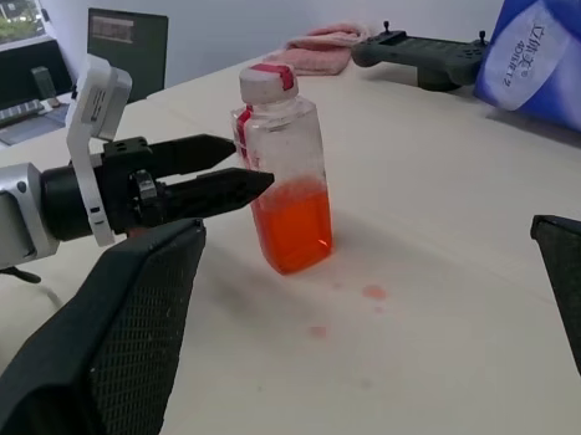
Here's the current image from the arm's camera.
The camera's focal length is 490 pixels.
### Looking at this photo, what's the depth of pixel x=518, y=85?
1) 111 cm
2) 52 cm
3) 236 cm
4) 501 cm
2) 52 cm

### Between pixel x=90, y=320 and pixel x=296, y=310, which is at greater depth?
1) pixel x=296, y=310
2) pixel x=90, y=320
1) pixel x=296, y=310

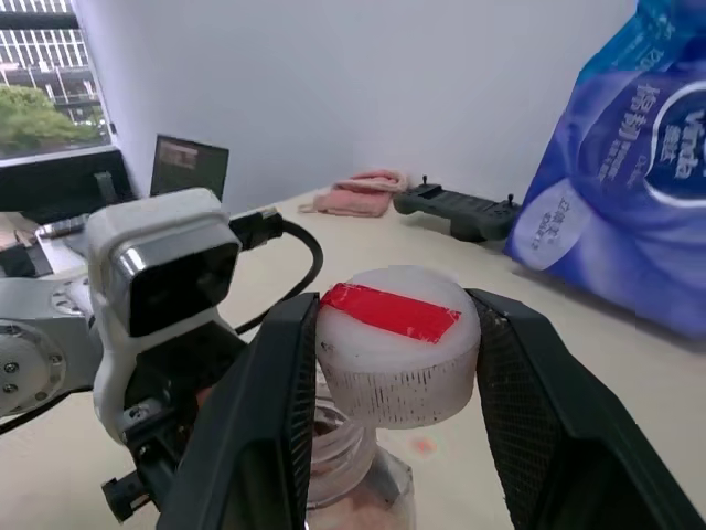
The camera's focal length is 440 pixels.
### Looking at this photo, what's the depth of pixel x=296, y=509?
1) 1 cm
2) 7 cm
3) 2 cm
4) 4 cm
2) 7 cm

### Between pixel x=480, y=327 and pixel x=307, y=404, which is at greater depth?
1) pixel x=307, y=404
2) pixel x=480, y=327
2) pixel x=480, y=327

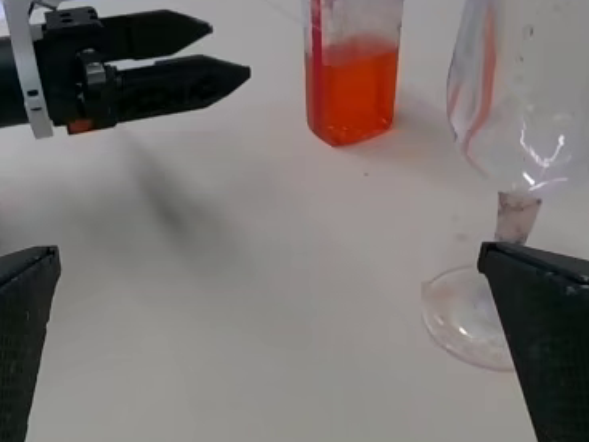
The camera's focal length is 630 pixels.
### Looking at this photo, what's the depth of pixel x=45, y=42?
1) 32 cm
2) 15 cm
1) 32 cm

### Between pixel x=575, y=378 and pixel x=340, y=48, which is at greater depth?
1) pixel x=340, y=48
2) pixel x=575, y=378
1) pixel x=340, y=48

